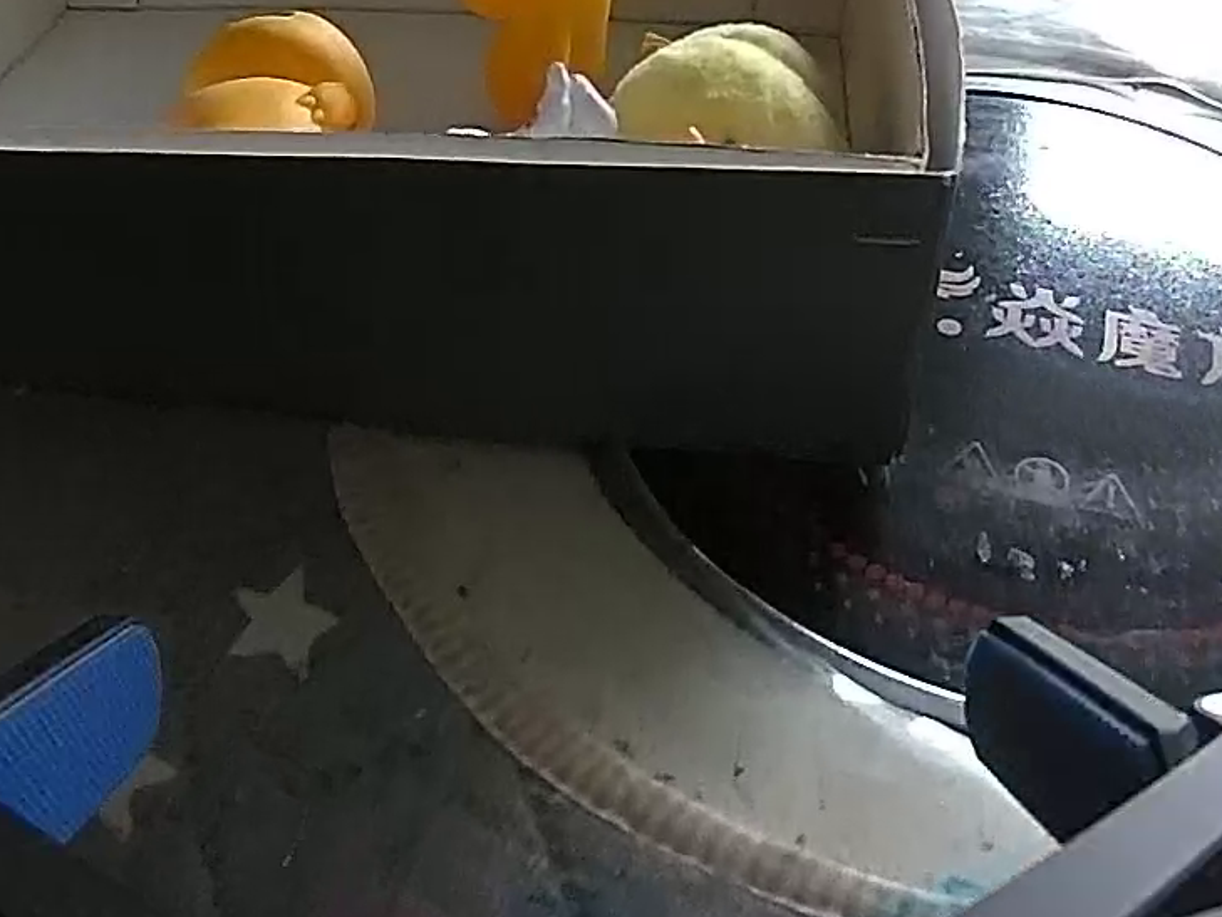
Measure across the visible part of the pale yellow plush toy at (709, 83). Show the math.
Actual size: about 4.1 cm
Endpoints: (624, 78), (823, 90)
Apparent size = sqrt((823 - 624)^2 + (90 - 78)^2) = 199 px
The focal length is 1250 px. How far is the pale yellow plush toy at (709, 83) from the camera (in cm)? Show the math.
Depth = focal length * actual size / apparent size = 1250 * 4.1 / 199 = 25.8 cm
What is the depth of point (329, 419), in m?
0.257
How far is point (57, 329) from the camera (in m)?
0.248
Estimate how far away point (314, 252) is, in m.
0.223
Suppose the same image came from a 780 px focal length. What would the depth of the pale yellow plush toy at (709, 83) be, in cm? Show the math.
Depth = focal length * actual size / apparent size = 780 * 4.1 / 199 = 16.1 cm
